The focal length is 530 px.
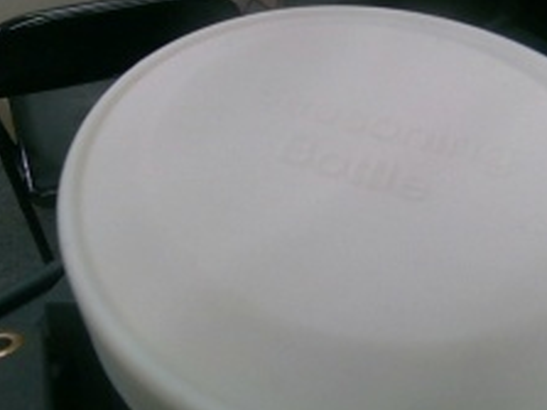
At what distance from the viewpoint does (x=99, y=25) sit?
2.193 ft

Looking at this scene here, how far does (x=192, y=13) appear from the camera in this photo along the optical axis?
0.71 m

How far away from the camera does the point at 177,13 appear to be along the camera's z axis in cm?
69.9

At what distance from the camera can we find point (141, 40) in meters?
0.72

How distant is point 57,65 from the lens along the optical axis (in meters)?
0.71

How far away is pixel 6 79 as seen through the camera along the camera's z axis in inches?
27.38
